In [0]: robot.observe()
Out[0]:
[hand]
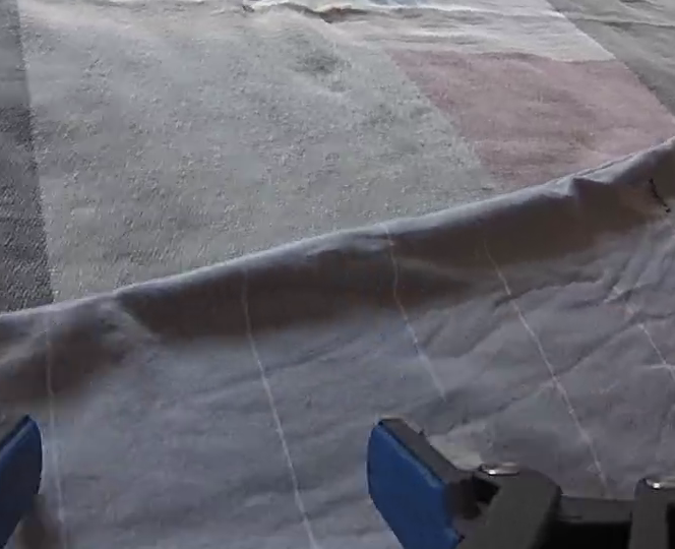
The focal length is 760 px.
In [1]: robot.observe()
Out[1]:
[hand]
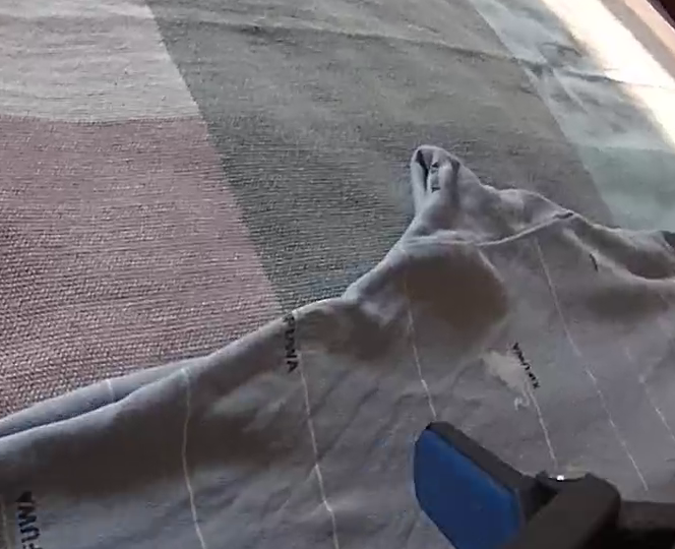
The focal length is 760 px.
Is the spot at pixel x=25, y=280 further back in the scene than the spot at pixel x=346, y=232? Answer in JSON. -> {"result": false}
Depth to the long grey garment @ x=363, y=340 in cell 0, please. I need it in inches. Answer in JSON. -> {"result_in": 8.4}
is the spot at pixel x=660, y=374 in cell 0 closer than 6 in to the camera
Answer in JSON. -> {"result": false}
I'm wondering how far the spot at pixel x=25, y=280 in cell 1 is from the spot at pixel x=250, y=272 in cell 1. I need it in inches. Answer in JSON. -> {"result_in": 2.8}
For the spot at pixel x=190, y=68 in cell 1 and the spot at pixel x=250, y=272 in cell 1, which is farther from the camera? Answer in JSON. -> {"result": "spot at pixel x=190, y=68 in cell 1"}
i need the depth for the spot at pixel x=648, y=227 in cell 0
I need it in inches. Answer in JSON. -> {"result_in": 11.7}
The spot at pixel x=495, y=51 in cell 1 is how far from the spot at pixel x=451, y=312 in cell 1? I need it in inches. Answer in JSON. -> {"result_in": 8.9}
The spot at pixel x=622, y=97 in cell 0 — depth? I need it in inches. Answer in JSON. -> {"result_in": 15.7}
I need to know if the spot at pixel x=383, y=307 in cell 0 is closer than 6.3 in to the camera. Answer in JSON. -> {"result": false}
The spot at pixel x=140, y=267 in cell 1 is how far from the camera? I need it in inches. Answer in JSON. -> {"result_in": 8.4}
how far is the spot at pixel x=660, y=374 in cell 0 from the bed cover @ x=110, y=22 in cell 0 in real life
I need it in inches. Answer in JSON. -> {"result_in": 10.2}
